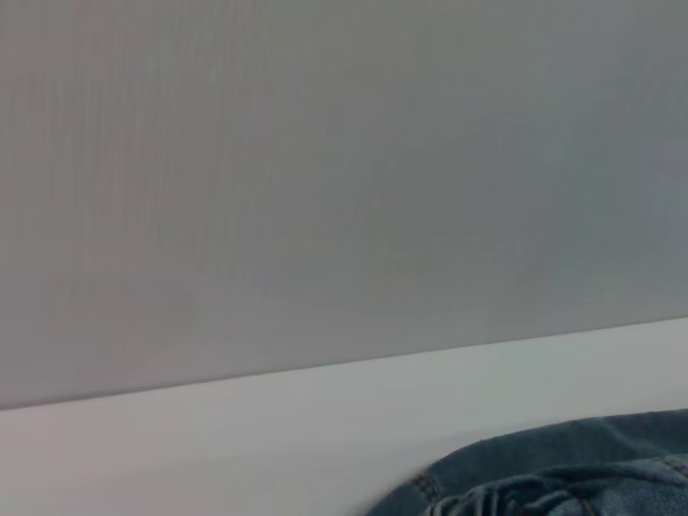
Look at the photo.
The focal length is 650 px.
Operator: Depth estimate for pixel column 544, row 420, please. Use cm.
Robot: I'd say 42.3 cm.
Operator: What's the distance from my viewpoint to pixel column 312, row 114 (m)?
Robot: Roughly 0.301 m.
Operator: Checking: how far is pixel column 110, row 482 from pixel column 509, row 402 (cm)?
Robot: Approximately 24.9 cm.
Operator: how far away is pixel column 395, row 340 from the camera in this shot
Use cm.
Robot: Its depth is about 43.9 cm.
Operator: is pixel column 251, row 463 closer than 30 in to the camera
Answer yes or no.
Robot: Yes.
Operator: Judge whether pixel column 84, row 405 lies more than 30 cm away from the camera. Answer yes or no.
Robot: Yes.
